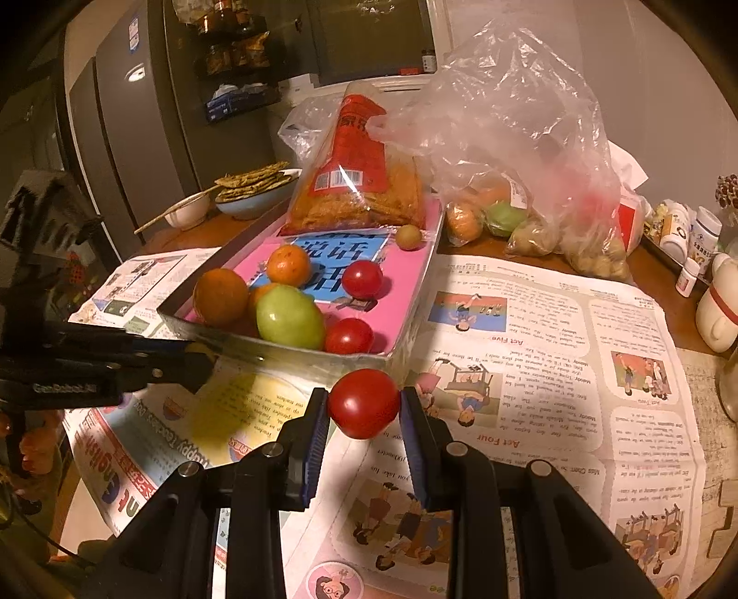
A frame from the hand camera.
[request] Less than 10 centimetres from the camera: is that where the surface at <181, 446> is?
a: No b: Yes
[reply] a
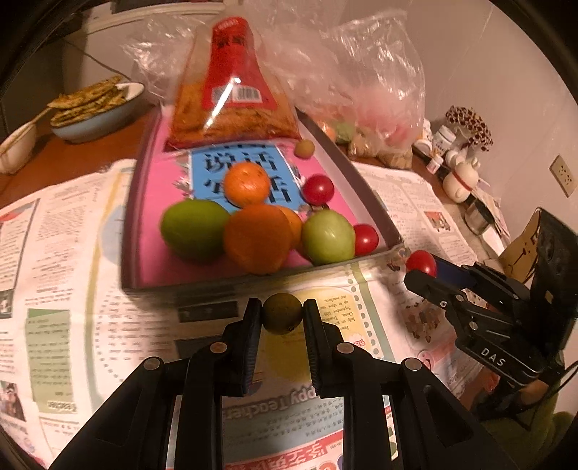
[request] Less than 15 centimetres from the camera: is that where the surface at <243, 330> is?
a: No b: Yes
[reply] b
